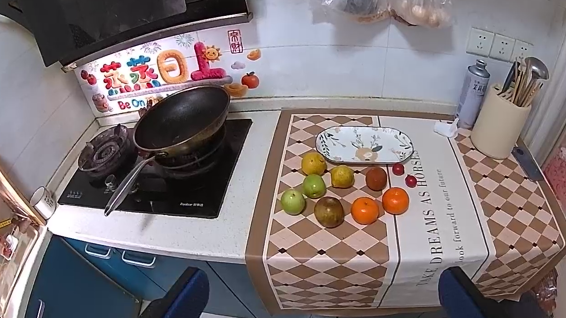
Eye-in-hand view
Question: how long is the thing, the oval patterned plate located at (x=349, y=145)
(Unit: millimetres) No need to be exact. Write numbers in words.
Answer: Two hundred eighty-one millimetres

Question: What's the length of the vector from the oval patterned plate located at (x=349, y=145) to the wok located at (x=175, y=126)? (Unit: millimetres) No need to be exact. Write numbers in words.
Answer: Five hundred fifty-one millimetres

